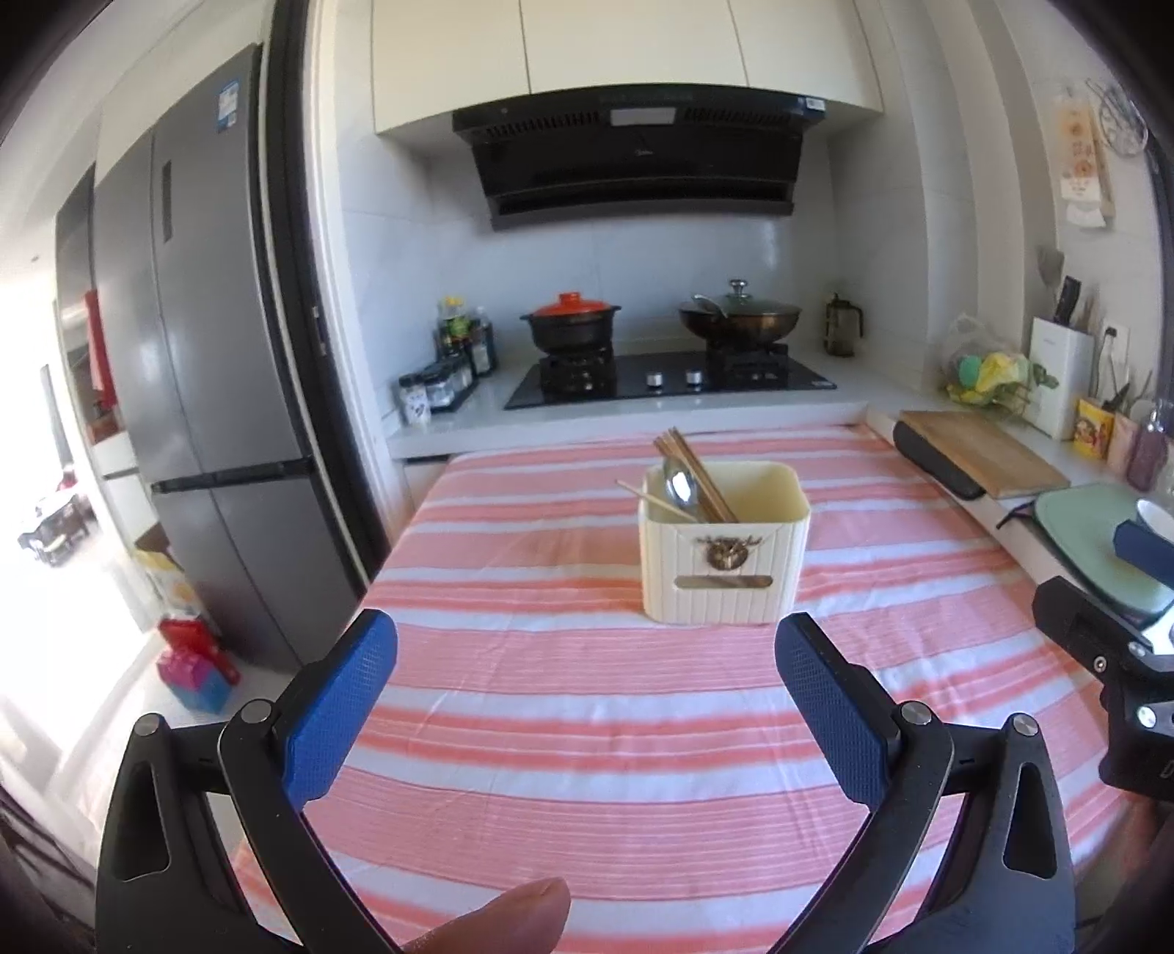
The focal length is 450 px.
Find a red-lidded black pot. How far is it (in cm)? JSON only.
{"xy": [569, 326], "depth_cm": 101.3}
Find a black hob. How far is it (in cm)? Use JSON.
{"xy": [593, 376], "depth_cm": 107.0}
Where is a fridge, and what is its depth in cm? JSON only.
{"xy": [234, 419], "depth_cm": 83.1}
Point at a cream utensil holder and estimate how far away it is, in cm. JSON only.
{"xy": [703, 571], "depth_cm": 40.6}
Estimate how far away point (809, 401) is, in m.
0.842
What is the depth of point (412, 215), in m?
1.016
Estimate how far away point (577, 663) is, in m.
0.413
